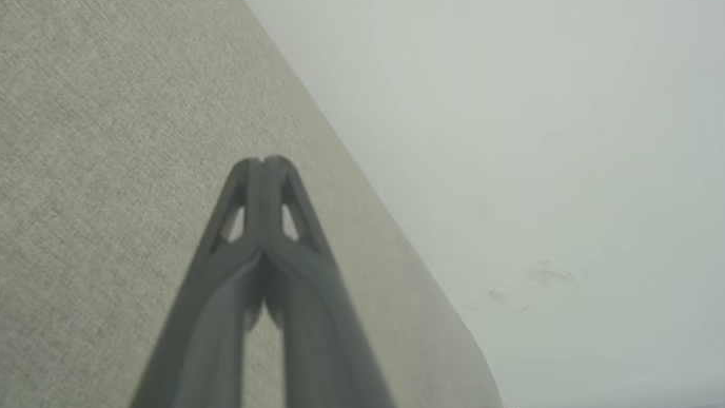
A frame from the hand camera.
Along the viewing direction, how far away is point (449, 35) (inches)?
24.7 inches
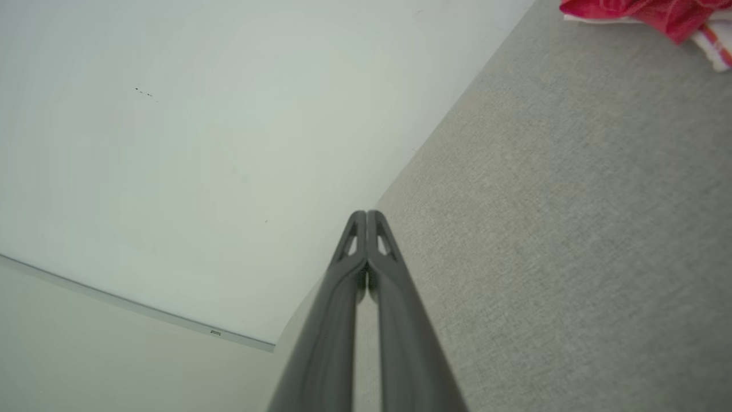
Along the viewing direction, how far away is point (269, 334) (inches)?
44.0 inches
